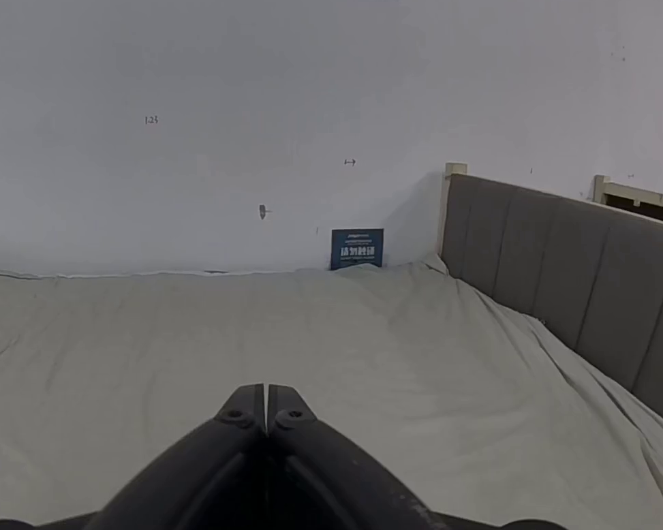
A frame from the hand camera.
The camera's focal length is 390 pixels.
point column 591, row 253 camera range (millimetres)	624
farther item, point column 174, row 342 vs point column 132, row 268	point column 132, row 268
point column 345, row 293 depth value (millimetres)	1005
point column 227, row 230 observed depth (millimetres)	1140
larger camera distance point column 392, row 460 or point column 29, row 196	point column 29, row 196
